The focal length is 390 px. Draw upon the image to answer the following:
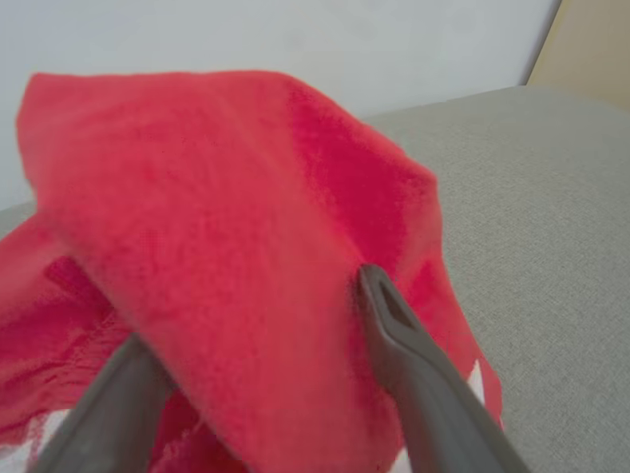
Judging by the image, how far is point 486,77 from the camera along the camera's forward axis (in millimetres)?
795

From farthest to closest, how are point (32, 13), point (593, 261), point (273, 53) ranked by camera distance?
1. point (273, 53)
2. point (32, 13)
3. point (593, 261)

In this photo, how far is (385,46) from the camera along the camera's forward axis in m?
0.610

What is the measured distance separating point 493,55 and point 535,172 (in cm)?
50.0

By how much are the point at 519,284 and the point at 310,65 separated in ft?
1.408

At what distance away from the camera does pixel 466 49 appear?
2.349 feet

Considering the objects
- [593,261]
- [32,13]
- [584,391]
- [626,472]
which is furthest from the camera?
[32,13]

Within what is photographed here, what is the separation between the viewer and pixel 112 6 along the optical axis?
38.7cm

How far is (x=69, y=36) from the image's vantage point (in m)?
0.379

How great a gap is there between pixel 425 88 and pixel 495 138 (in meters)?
0.331

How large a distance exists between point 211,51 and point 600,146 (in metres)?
0.448

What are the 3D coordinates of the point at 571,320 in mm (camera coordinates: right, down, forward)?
(149, 49, 228)

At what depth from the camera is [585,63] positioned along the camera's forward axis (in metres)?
0.728

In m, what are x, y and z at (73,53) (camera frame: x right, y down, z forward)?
(-0.243, -0.186, 0.388)

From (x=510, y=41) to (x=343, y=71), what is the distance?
39.4cm

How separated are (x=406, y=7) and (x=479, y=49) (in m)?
0.220

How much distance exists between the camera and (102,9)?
1.256 feet

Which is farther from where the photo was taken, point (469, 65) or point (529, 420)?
point (469, 65)

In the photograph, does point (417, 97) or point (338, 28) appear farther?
point (417, 97)

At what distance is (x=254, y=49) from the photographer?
497 millimetres

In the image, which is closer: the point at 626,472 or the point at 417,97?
the point at 626,472

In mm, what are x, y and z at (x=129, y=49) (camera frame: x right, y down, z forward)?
(-198, -201, 417)

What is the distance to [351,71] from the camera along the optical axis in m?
0.599
